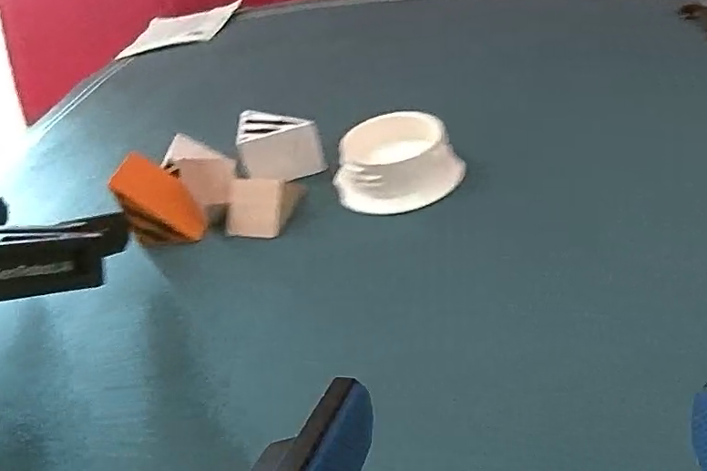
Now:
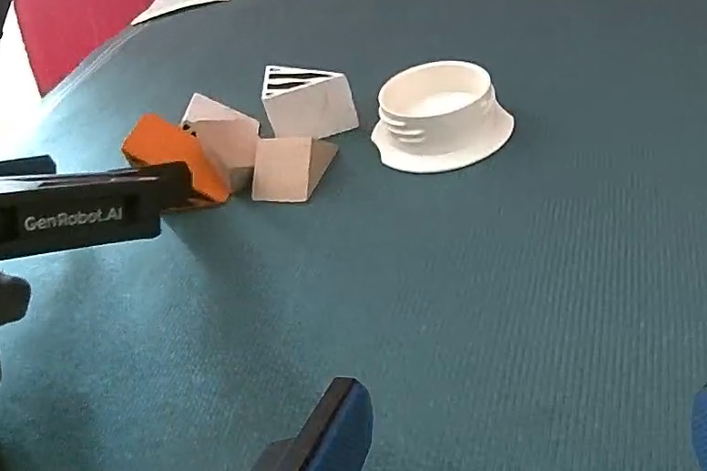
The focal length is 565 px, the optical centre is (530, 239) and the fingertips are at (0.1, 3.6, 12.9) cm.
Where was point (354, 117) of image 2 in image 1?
[321, 161]
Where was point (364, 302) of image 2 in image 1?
[324, 329]
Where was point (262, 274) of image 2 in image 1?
[233, 304]
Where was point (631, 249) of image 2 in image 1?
[567, 283]
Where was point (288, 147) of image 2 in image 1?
[260, 187]
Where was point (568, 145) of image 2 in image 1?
[515, 188]
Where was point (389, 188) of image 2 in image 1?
[348, 228]
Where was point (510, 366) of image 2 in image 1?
[464, 384]
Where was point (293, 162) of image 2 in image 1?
[264, 201]
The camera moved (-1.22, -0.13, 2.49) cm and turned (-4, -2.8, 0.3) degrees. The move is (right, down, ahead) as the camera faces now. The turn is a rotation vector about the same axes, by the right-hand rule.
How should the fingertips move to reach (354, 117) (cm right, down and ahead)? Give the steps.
Same point in image 1: (321, 161)
Lens distortion: small
With the camera's turn undone = (321, 161) rotated by (4, 2.8, -0.3) degrees = (349, 123)
Disparity in y = 123 − 117 = 6 px, too small to triangulate
Estimated depth ≈ 25.7 cm
Right of the camera ≈ -8.4 cm
Down from the camera ≈ -5.9 cm
Offset = (right, down, depth) − fingertips = (-8.4, -5.9, 25.7) − (0.1, 3.6, 12.9) = (-8.5, -9.5, 12.8) cm
Would the fingertips close on that exact spot? no
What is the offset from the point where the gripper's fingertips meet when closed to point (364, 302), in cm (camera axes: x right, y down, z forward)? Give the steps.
Same point in image 1: (324, 329)
Lens distortion: too large to triangulate
Estimated depth ≈ 18.2 cm
Right of the camera ≈ -5.5 cm
Down from the camera ≈ 2.1 cm
Offset = (right, down, depth) − fingertips = (-5.5, 2.1, 18.2) − (0.1, 3.6, 12.9) = (-5.6, -1.5, 5.3) cm
Would the fingertips close on that exact spot? no
